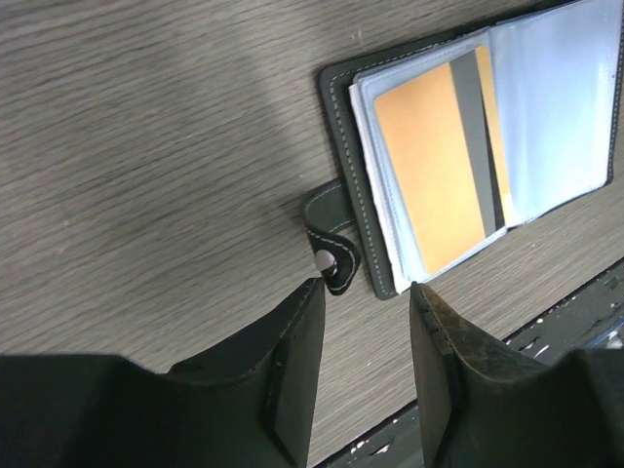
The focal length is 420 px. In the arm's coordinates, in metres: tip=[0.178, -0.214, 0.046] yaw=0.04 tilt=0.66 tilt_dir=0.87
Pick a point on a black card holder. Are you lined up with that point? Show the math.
Black card holder: pixel (336, 207)
Going straight down, the gripper lands at: (337, 261)
Gap right in the image ≈ 0.005 m
Gap up in the image ≈ 0.018 m
Image right, in the arm's axes = (cos(yaw), sin(yaw)) = (cos(0.04), sin(0.04)) = (0.999, 0.040)
Image up, in the arm's axes = (-sin(yaw), cos(yaw)) = (-0.040, 0.999)
Move = gap right × image right + gap up × image up = 0.005 × (0.999, 0.040) + 0.018 × (-0.040, 0.999) = (0.004, 0.018) m
Target = tip + move = (0.178, -0.214) + (0.004, 0.018) = (0.182, -0.196) m
Length of the move = √(0.004² + 0.018²) = 0.018 m
Lined up (within 0.02 m)? 0.018 < 0.02, so yes
